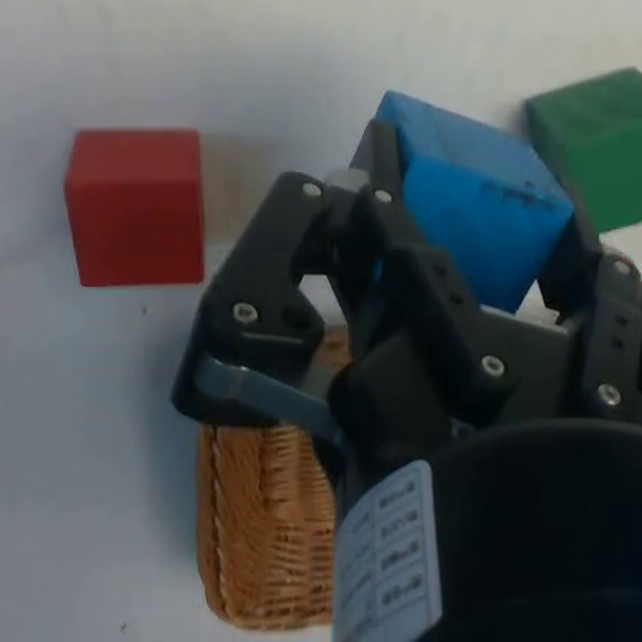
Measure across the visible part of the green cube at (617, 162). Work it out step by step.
Actual size ≈ 6.6 cm
Edge pixels: (592, 78), (635, 223)
Apparent size = sqrt((635 - 592)^2 + (223 - 78)^2) = 151 px
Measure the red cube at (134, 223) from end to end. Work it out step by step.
Actual size ≈ 6.4 cm
Edge pixels: (131, 131), (136, 284)
Apparent size = sqrt((136 - 131)^2 + (284 - 131)^2) = 153 px
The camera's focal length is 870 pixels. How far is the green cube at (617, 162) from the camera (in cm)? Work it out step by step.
Depth = focal length * actual size / apparent size = 870 * 6.6 / 151 = 38.0 cm
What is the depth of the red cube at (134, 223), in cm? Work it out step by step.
Depth = focal length * actual size / apparent size = 870 * 6.4 / 153 = 36.4 cm
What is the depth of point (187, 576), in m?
0.539
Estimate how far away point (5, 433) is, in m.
0.454
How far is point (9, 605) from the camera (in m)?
0.530
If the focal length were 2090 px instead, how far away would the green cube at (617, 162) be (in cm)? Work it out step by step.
Depth = focal length * actual size / apparent size = 2090 * 6.6 / 151 = 91.4 cm
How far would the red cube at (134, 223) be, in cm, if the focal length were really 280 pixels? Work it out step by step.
Depth = focal length * actual size / apparent size = 280 * 6.4 / 153 = 11.7 cm
